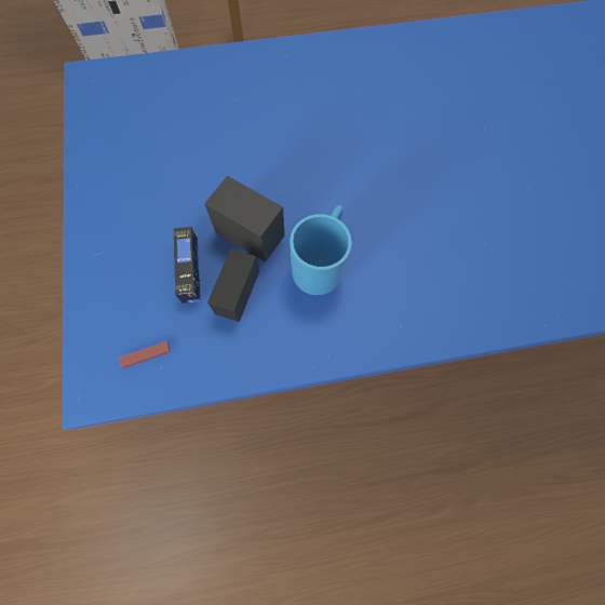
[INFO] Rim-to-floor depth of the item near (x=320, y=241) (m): 0.095 m
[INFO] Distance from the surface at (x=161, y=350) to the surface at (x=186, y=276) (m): 0.109 m
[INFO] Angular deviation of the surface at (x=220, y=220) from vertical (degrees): 0°
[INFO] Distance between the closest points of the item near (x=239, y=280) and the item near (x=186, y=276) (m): 0.027 m
